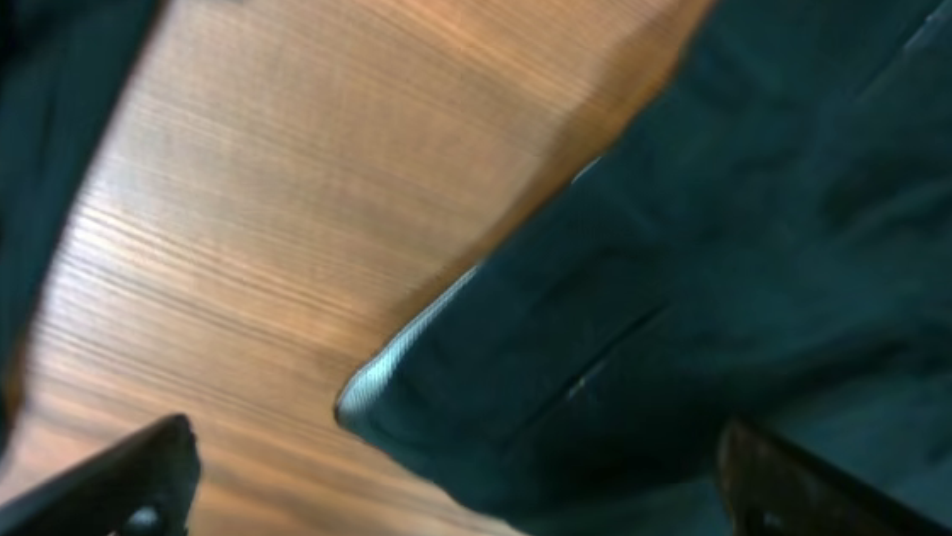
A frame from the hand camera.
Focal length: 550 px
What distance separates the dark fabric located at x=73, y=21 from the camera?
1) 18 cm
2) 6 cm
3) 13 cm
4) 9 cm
1
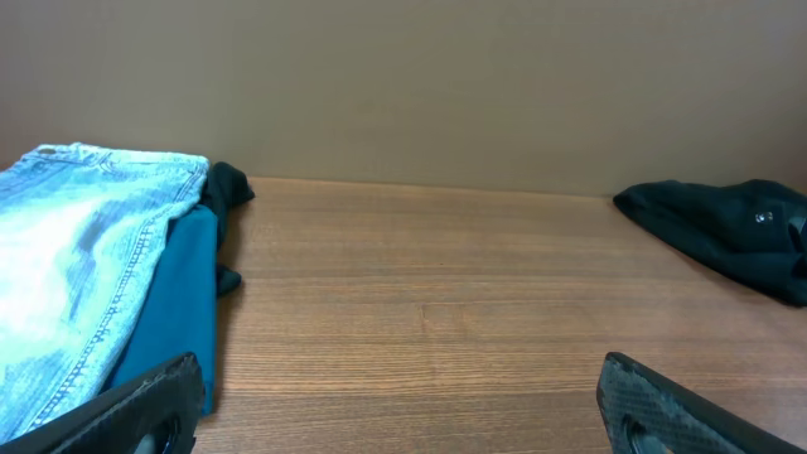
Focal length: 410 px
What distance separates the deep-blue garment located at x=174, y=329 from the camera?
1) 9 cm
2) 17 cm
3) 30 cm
3
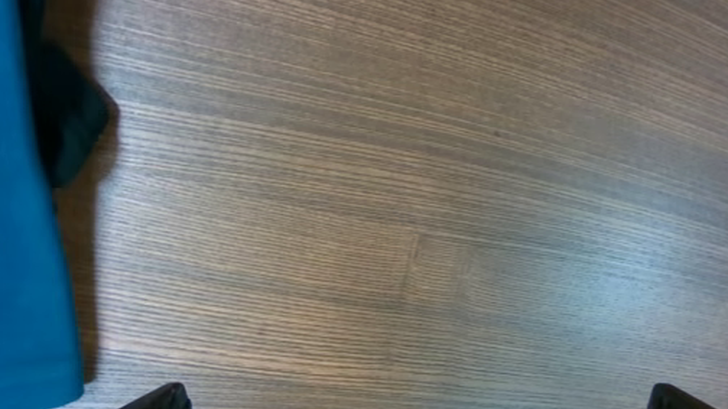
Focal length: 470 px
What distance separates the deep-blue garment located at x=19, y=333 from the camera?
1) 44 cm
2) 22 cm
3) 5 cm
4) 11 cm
2
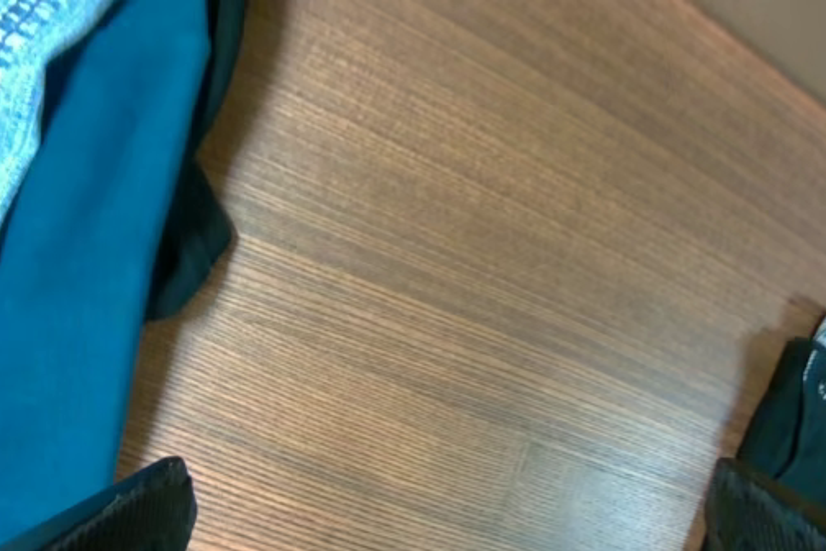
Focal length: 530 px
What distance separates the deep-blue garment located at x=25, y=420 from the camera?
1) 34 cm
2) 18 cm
2
